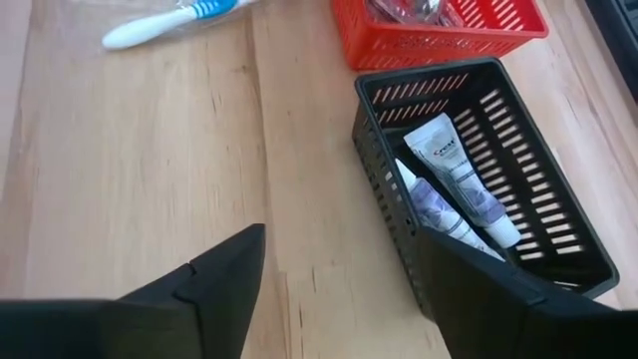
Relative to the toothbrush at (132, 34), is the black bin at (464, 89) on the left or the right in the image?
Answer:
right
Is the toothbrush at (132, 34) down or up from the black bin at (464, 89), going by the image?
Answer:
up
